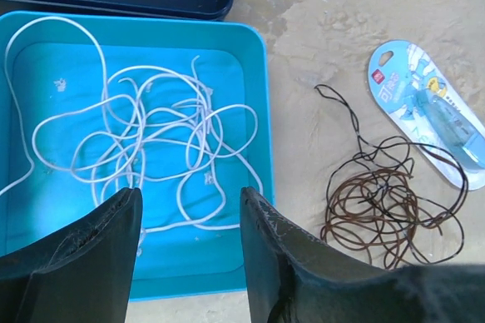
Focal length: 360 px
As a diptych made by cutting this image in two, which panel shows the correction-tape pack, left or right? Right
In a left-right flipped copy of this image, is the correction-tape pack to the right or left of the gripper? Left
